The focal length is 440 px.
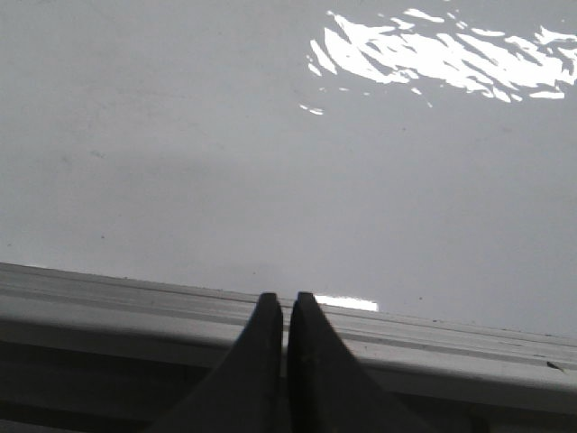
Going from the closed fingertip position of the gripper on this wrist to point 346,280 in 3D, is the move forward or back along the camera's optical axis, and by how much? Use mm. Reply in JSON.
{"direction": "forward", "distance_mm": 58}

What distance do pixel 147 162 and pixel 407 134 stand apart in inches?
4.15

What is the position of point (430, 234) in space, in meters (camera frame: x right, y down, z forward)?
(0.056, 0.014, 0.176)

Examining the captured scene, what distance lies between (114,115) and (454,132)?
138 mm

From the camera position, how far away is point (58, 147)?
17.9 cm

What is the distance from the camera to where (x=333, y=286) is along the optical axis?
0.571 feet

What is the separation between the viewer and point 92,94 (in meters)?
0.182

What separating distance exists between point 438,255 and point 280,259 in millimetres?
62

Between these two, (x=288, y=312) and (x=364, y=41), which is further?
(x=364, y=41)

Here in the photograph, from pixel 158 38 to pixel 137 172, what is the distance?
56mm

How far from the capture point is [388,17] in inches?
7.32

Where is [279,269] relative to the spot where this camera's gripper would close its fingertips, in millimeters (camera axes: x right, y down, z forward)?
(-3, -5, 58)

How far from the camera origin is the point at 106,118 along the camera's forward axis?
181 mm

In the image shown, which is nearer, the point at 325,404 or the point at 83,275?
the point at 325,404

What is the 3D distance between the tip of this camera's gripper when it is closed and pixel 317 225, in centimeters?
6.5

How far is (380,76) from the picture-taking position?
0.602 ft

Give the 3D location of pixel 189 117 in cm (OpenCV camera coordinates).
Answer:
(-4.0, -3.3, 18.1)

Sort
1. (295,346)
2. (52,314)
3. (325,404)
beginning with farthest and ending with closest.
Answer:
(52,314)
(295,346)
(325,404)

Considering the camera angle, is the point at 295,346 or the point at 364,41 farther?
the point at 364,41

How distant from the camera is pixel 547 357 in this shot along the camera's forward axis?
172 mm

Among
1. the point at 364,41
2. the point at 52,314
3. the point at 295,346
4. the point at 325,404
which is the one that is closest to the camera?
the point at 325,404

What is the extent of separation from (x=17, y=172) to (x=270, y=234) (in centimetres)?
10.3

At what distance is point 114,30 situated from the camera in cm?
18.4

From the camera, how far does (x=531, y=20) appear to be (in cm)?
18.7

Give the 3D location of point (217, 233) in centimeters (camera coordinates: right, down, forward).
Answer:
(-2.8, 1.4, 17.6)

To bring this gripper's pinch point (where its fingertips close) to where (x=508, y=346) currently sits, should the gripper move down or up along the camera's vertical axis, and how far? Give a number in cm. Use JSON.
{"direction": "down", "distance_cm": 2.4}

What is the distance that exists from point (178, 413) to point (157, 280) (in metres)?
0.114
